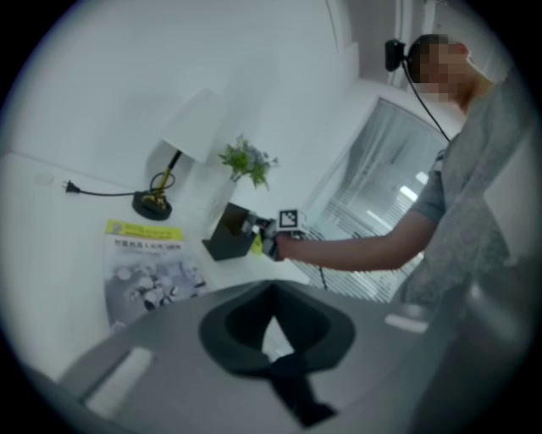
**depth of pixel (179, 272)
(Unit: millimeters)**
Depth: 196 millimeters.

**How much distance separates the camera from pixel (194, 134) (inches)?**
9.9 inches, roughly.

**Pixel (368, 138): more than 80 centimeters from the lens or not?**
yep

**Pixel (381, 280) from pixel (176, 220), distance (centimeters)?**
roughly 107.4 centimeters

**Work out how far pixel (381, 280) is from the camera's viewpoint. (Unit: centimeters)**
I'd estimate 58.8 centimeters.

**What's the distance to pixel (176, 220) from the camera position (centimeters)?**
Approximately 36.8 centimeters.

